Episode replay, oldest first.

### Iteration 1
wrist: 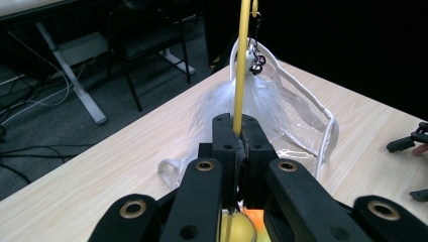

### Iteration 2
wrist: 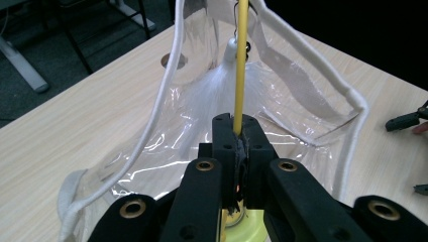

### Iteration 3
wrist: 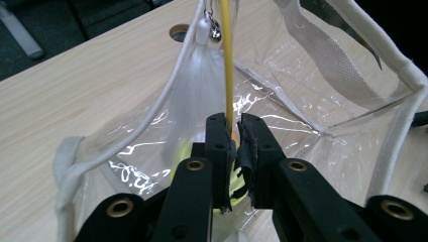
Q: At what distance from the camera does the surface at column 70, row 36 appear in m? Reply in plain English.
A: Around 1.256 metres.
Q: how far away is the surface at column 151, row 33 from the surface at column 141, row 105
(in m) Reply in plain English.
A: Around 0.153 metres.
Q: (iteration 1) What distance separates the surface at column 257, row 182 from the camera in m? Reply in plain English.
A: It's roughly 0.082 metres from the lens.
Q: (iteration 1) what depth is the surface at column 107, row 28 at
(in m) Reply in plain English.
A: It's about 1.113 metres away.
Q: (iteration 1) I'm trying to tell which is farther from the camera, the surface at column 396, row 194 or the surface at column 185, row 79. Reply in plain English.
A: The surface at column 185, row 79 is farther.
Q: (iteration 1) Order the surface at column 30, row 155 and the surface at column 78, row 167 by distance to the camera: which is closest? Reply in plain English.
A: The surface at column 78, row 167 is the nearer one.
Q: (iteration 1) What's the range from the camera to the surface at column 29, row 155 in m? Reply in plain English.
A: Around 1.322 metres.
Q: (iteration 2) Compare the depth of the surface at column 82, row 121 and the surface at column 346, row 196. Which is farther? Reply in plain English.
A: The surface at column 82, row 121 is deeper.
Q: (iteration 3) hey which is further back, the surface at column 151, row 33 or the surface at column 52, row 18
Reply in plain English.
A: The surface at column 52, row 18, it's more distant.
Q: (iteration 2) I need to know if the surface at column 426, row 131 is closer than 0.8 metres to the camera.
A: yes
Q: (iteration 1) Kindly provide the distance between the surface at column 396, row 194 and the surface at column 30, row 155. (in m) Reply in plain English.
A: Somewhere around 1.722 metres.
